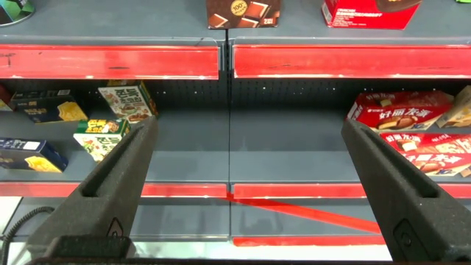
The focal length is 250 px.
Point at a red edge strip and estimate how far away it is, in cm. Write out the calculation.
Pixel: (62, 62)
Endpoints: (109, 46), (109, 78)
Apparent span = 78 - 46 = 32 px
Real span ~ 4.0 cm
Depth = focal length * real span / apparent span = 250 * 4.0 / 32 = 31.2 cm
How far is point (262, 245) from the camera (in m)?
0.97
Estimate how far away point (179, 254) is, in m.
0.97
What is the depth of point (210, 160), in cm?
68.5
